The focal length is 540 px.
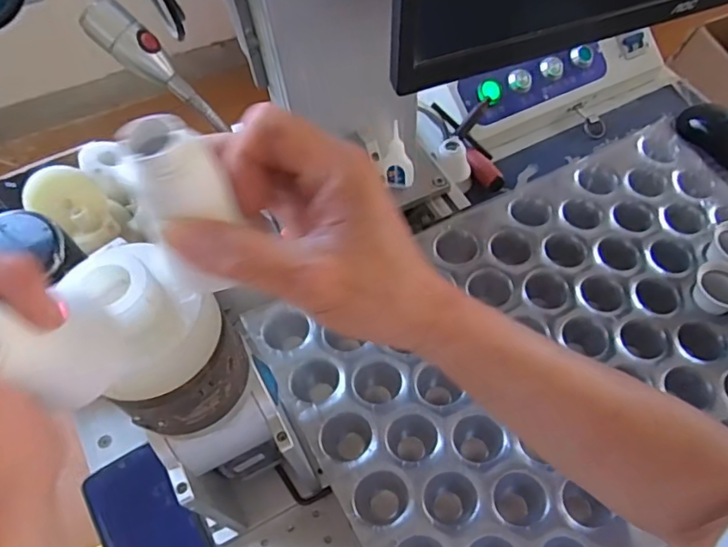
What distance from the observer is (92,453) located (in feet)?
1.697

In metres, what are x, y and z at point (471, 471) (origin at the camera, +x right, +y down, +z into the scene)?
(0.092, 0.167, 0.434)

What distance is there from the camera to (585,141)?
0.718m

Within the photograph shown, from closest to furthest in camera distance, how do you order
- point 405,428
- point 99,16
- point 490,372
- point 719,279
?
point 490,372 < point 99,16 < point 405,428 < point 719,279

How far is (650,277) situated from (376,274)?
435mm

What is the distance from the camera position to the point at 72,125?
2156 millimetres

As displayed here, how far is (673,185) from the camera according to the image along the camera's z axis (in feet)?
1.985

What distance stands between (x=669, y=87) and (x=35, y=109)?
2055 mm

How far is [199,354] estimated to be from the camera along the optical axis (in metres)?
0.293

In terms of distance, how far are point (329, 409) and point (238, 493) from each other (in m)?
0.108

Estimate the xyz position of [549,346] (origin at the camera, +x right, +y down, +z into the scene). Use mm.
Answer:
(100, 40, 280)

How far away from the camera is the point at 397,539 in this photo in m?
0.408

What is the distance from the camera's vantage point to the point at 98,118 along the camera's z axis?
2.106 m

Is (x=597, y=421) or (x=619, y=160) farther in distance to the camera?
(x=619, y=160)

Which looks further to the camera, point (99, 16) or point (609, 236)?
point (609, 236)

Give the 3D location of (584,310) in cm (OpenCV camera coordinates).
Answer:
(22.0, 3.8, 51.9)

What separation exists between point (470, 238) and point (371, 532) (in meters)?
0.308

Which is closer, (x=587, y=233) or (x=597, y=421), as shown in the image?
(x=597, y=421)

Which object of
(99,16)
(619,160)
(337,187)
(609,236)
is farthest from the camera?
(619,160)

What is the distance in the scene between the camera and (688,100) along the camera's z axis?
29.53 inches

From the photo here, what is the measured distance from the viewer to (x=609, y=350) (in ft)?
1.622

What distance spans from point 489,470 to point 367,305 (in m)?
0.271

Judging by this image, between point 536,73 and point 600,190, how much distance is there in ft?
0.634
